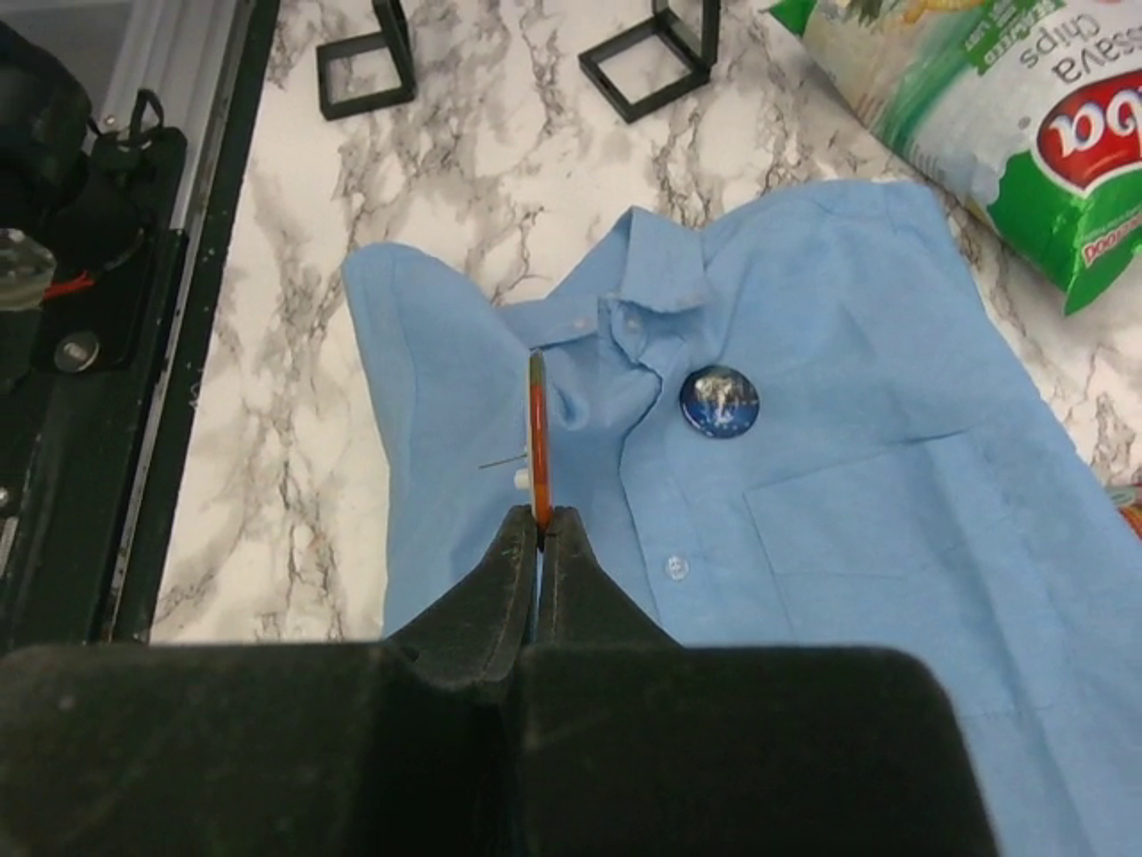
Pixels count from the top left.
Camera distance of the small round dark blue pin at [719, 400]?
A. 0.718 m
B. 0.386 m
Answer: B. 0.386 m
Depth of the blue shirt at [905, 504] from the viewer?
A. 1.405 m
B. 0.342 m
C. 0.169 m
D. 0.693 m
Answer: B. 0.342 m
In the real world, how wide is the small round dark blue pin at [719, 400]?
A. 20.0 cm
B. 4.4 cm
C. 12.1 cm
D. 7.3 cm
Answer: B. 4.4 cm
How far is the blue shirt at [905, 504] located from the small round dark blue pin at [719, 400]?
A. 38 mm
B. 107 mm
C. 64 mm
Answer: B. 107 mm
